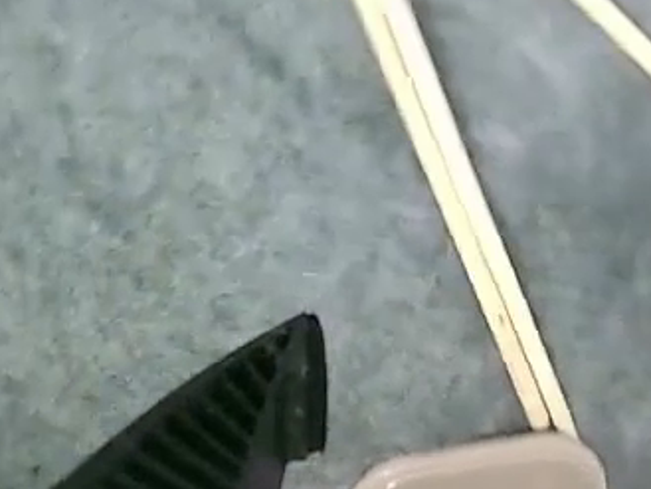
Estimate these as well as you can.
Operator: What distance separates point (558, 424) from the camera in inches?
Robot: 10.0 in
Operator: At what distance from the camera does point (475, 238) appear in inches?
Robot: 9.2 in
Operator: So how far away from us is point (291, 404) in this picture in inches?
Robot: 4.8 in
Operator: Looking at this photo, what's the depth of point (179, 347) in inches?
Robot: 9.7 in
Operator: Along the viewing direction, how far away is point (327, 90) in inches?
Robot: 8.7 in
